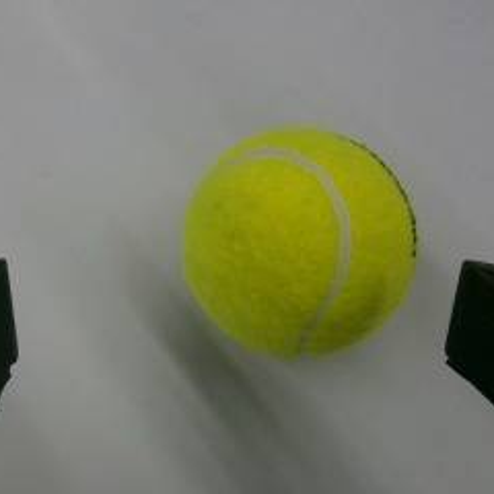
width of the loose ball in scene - 6.0 centimeters
